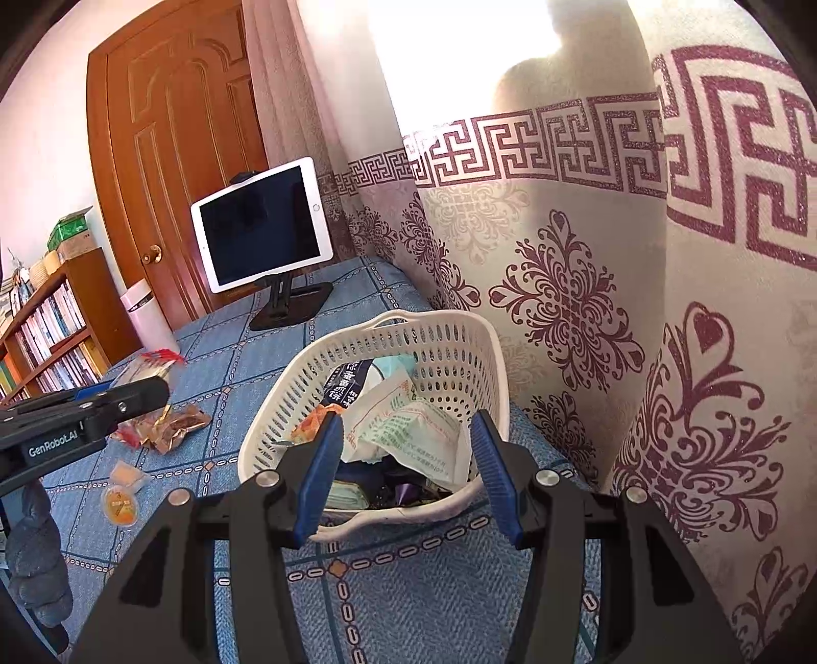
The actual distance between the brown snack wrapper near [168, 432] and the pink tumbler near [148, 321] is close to 28.7 centimetres.
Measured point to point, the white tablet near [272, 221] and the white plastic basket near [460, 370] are 37.2 centimetres apart.
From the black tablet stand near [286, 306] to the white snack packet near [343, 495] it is 41.1 centimetres.
